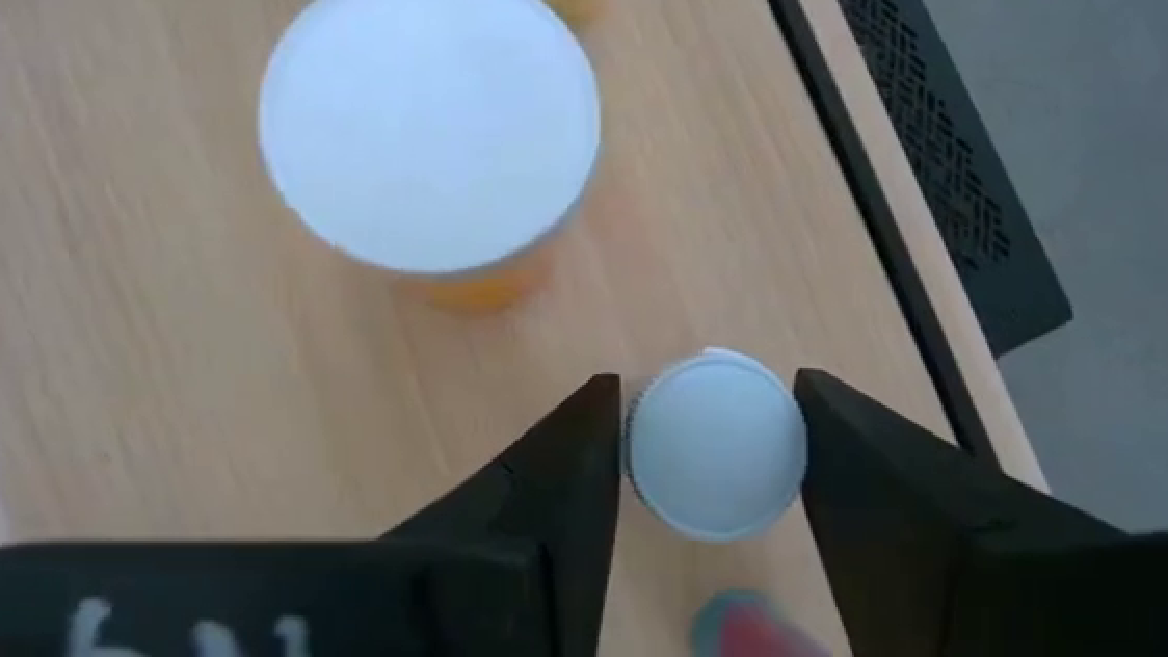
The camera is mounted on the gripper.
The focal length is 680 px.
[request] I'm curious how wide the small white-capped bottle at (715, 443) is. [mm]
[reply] About 26 millimeters.
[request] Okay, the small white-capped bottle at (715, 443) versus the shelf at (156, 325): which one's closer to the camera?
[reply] The small white-capped bottle.
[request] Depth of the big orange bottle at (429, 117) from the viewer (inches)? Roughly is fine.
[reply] About 3 inches.
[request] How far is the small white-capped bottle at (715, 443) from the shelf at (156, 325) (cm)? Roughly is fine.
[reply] About 12 centimeters.
